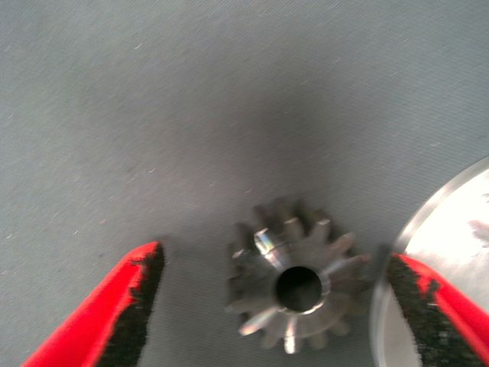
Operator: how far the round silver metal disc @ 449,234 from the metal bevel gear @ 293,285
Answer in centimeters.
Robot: Roughly 5.9cm
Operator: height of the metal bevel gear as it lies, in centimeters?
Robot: Roughly 2.4cm
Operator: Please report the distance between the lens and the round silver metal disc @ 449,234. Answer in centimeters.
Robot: Roughly 10.2cm
